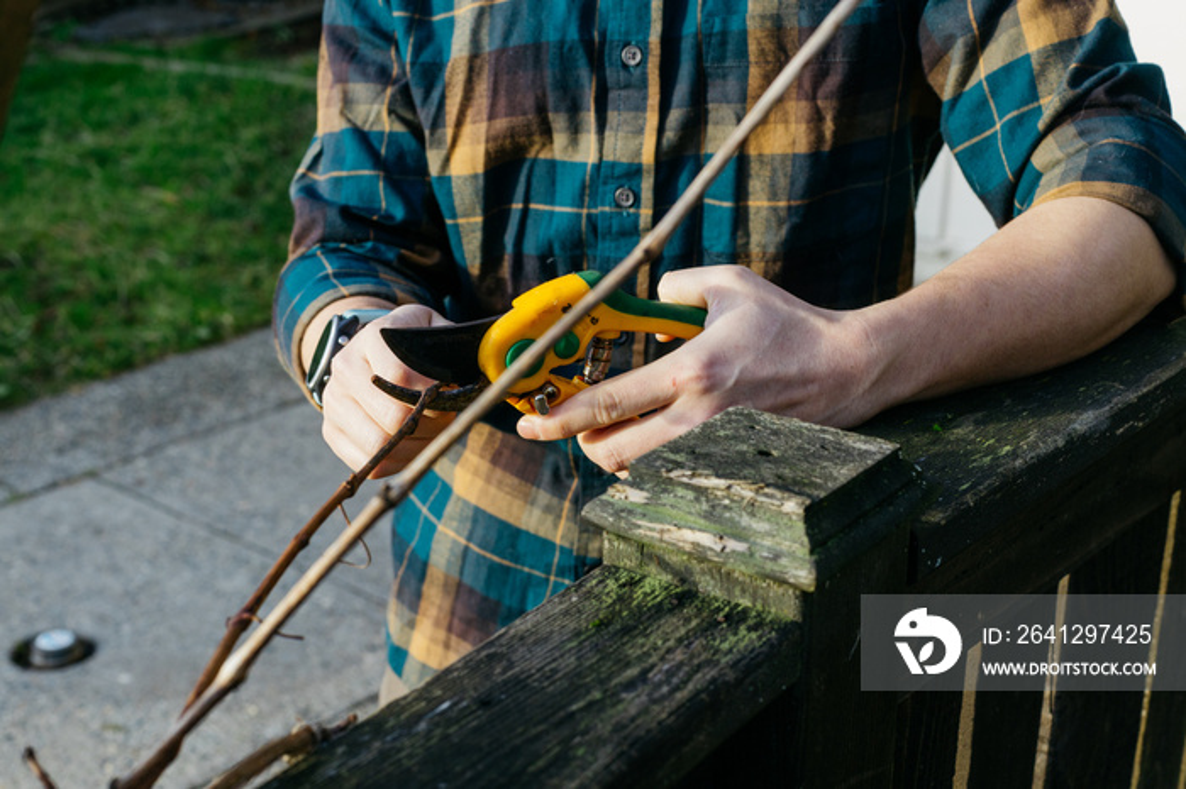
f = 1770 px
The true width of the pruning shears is seven centimetres.
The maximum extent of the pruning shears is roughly nineteen centimetres.
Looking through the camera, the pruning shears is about one hundred one centimetres away.
